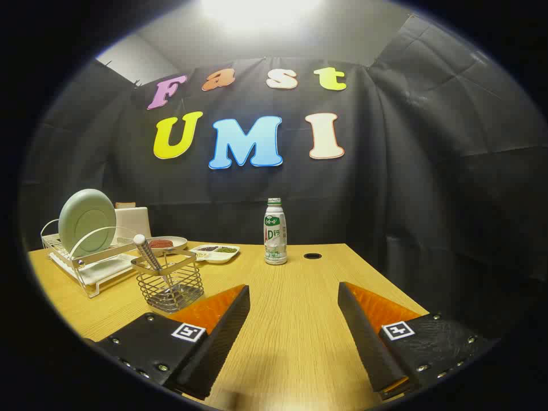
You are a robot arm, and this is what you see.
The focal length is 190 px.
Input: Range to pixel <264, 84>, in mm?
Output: 843 mm.
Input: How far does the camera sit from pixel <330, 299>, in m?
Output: 0.279 m.
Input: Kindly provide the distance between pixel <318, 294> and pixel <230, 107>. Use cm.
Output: 100.7 cm.
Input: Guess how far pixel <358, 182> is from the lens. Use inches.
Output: 30.6 in.
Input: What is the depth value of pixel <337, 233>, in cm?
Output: 77.1 cm.
